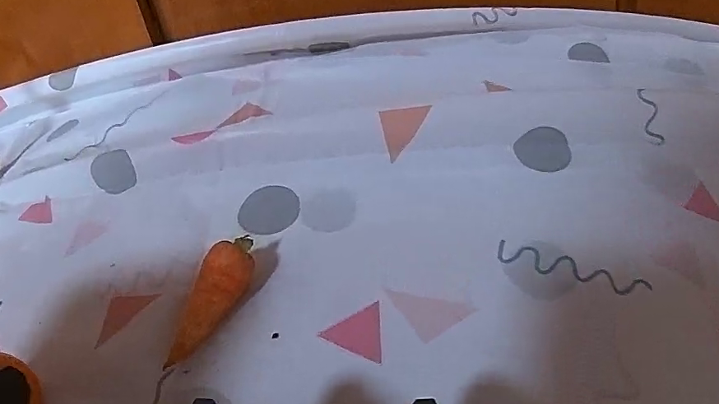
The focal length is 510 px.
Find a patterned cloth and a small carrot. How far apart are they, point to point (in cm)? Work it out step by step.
Patterned cloth: at (674, 267), depth ≈ 17.9 cm
Small carrot: at (225, 271), depth ≈ 20.3 cm
Difference in the image plane ≈ 19.2 cm
Depth difference = 20.3 − 17.9 = 2.4 cm
Straight-line distance = √(difference in the image plane² + depth difference²) = √(19.2² + 2.4²) = 19.3 cm
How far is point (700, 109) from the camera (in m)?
0.203
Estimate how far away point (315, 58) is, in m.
0.341
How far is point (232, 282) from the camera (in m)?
0.203
